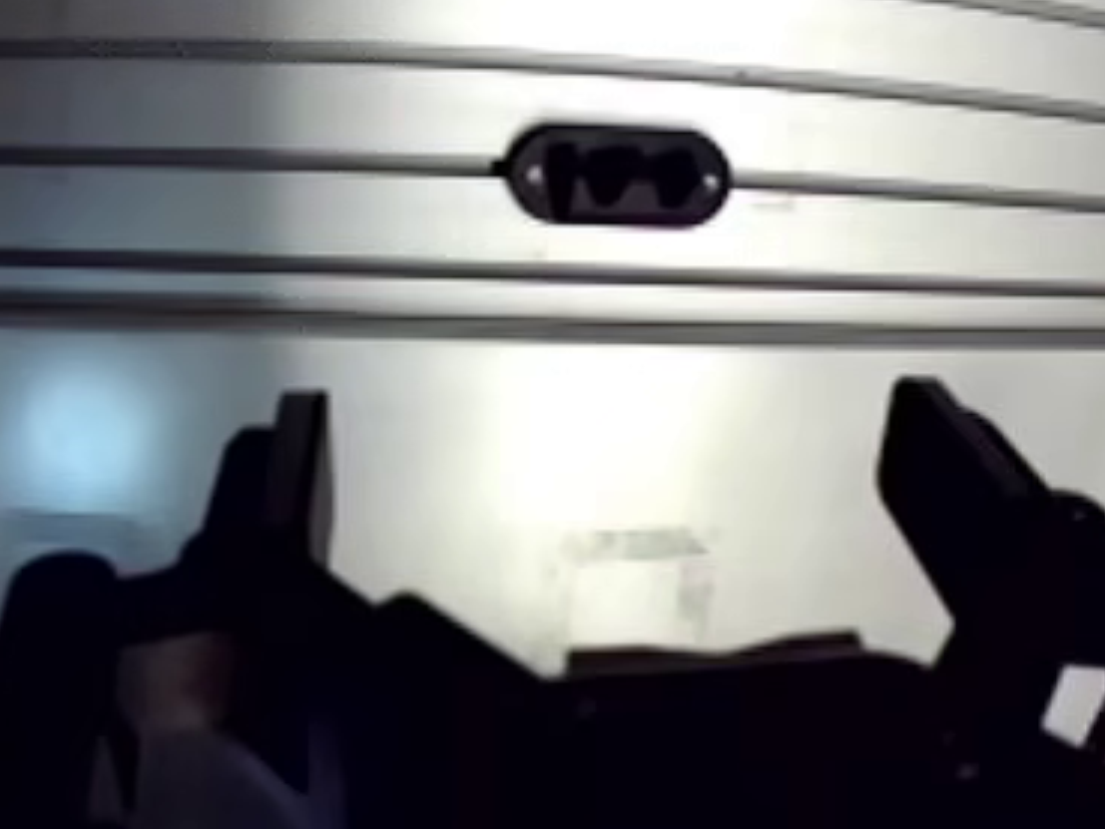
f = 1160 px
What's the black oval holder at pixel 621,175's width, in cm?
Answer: 4.5 centimeters.
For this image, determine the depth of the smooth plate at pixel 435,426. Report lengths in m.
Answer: 0.556 meters.
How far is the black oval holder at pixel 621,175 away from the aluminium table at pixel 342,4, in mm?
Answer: 143 millimeters.
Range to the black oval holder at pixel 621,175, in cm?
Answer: 50.2 centimeters.
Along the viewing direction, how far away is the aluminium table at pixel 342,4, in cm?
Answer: 48.8 centimeters.
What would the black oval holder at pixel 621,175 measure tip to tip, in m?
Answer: 0.108 meters.
